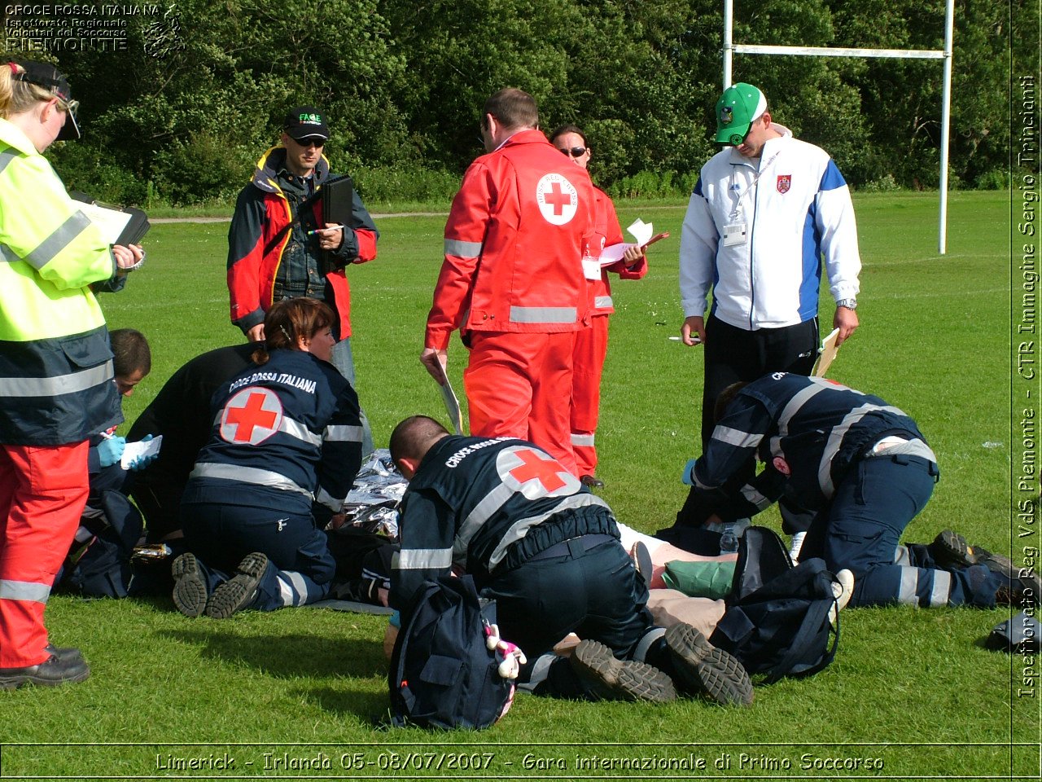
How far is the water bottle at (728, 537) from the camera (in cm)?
1200.0
